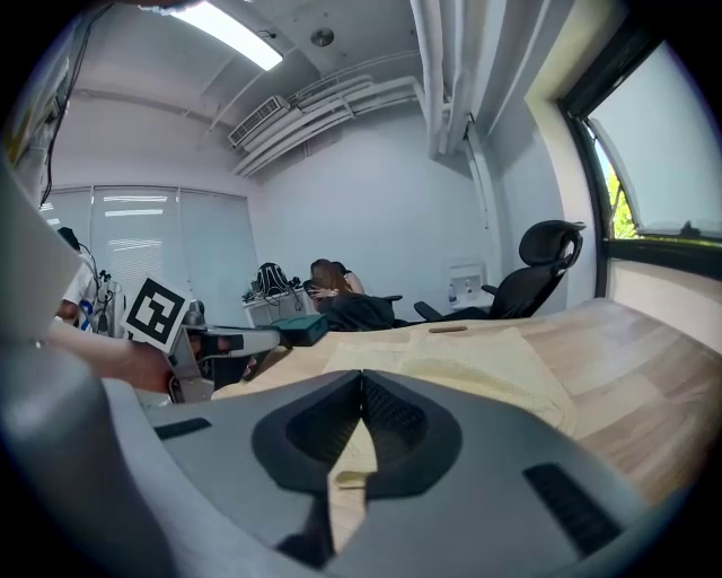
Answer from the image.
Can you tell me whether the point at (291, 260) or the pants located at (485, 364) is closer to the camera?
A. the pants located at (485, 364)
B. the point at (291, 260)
A.

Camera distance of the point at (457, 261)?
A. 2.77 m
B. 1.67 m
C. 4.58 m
B.

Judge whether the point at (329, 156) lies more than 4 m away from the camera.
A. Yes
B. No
B.

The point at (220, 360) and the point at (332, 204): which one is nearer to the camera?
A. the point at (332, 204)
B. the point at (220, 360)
B.

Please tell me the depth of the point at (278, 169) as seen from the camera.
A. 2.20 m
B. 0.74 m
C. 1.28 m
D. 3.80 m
A.

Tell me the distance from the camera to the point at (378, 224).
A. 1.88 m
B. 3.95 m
A.

